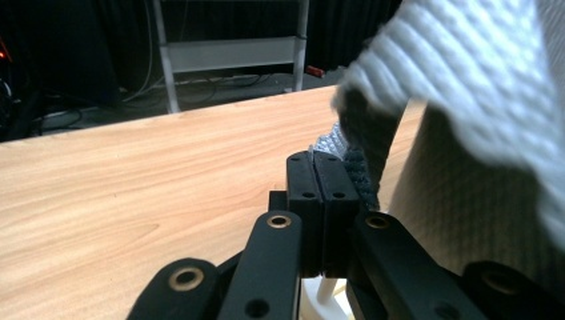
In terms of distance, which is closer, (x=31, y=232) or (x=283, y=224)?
(x=283, y=224)

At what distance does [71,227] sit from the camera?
219 millimetres

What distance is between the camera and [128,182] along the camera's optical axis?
10.30 inches

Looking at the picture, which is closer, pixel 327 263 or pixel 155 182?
pixel 327 263

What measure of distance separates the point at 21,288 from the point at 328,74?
2328mm

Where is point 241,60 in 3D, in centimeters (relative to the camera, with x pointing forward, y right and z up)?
(158.4, -22.5, 54.7)

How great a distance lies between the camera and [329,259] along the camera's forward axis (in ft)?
0.275

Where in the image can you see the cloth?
(467, 86)

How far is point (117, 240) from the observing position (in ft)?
0.698

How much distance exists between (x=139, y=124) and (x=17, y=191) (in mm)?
129

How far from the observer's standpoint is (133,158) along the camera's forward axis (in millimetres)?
289

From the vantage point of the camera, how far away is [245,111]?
38.0 centimetres

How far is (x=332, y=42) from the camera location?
2177 millimetres

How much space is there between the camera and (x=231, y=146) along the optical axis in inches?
12.48

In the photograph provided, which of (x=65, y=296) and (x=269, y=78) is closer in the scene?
(x=65, y=296)

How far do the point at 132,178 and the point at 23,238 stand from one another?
86mm

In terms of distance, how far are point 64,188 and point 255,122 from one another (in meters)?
0.204

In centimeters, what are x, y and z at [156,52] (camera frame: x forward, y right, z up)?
(167.2, -73.4, 62.6)
